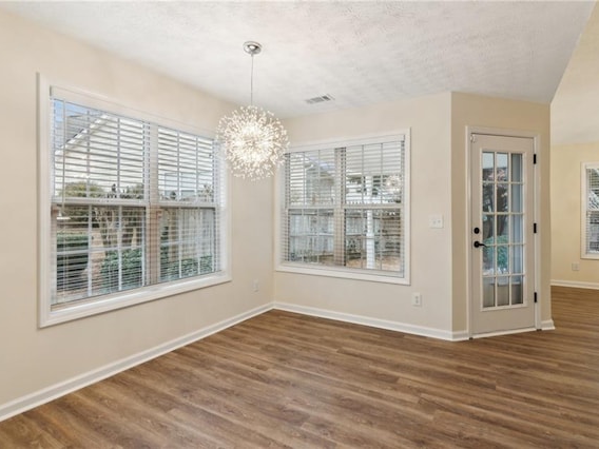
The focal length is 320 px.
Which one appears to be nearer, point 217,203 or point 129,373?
point 129,373

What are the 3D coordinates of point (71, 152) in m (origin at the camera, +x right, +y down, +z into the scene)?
(-1.73, -0.55, 2.47)

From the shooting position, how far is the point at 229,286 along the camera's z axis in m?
3.78

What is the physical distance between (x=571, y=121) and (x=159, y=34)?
5473 millimetres

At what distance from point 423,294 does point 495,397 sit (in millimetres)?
1334

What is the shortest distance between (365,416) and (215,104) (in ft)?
10.9

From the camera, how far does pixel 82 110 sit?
8.31 feet

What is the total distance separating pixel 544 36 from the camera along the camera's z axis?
7.38ft

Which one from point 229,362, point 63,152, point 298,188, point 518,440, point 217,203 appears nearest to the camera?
point 518,440

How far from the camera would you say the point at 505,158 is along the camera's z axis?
346 centimetres

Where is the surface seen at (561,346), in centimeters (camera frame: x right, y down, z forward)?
(260, 121, 306)

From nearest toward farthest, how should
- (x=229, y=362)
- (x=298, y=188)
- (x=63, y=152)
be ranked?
1. (x=63, y=152)
2. (x=229, y=362)
3. (x=298, y=188)

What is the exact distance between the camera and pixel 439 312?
3378 mm

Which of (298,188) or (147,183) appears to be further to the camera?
(298,188)

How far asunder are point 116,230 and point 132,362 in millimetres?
1149

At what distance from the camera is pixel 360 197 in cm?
390

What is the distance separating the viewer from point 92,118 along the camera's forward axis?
8.48ft

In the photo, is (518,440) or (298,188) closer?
(518,440)

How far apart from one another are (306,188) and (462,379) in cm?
277

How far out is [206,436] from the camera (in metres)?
1.90

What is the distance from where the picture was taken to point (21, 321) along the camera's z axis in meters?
2.18

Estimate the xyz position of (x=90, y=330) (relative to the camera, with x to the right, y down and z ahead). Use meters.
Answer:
(-1.63, 0.83, 2.54)

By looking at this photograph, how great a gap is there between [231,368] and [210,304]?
96 centimetres
